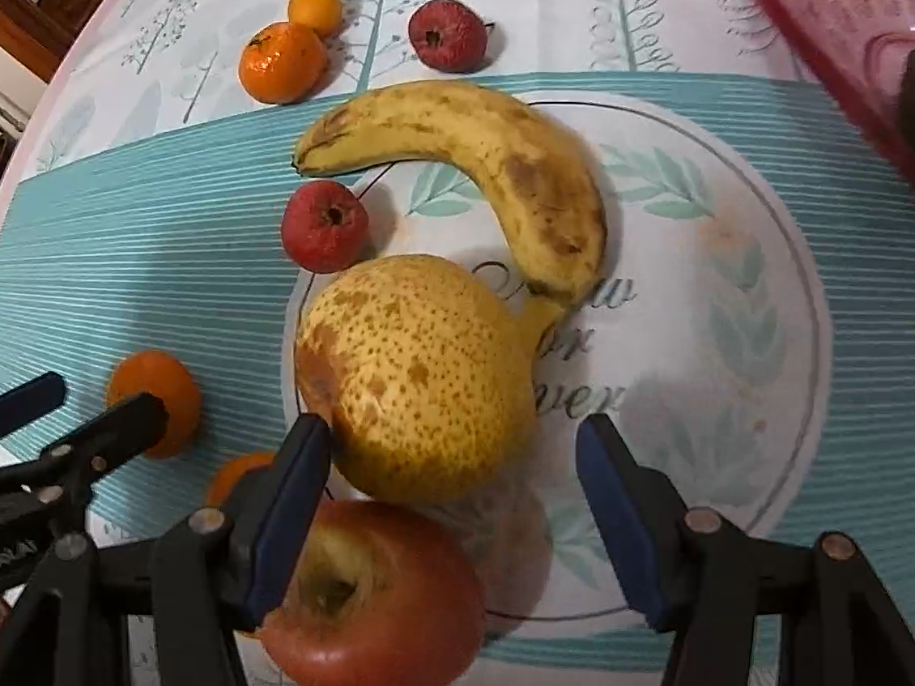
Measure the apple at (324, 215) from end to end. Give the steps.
Real span ≈ 3.4 cm
Edge pixels: (324, 180), (324, 273)
Span in the image = 273 − 180 = 93 px
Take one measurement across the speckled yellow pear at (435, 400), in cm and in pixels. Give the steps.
Real span ≈ 6.3 cm
Edge pixels: (339, 277), (492, 474)
Span in the image = √((492 − 339)² + (474 − 277)²) = 249 px
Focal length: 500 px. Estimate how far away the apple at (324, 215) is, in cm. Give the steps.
Depth = focal length × real span ÷ span in the image = 500 × 3.4 ÷ 93 = 18.3 cm
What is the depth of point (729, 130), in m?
0.168
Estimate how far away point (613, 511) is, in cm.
8.2
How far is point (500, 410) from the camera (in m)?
0.116
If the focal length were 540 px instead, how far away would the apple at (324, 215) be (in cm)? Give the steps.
Depth = focal length × real span ÷ span in the image = 540 × 3.4 ÷ 93 = 19.7 cm
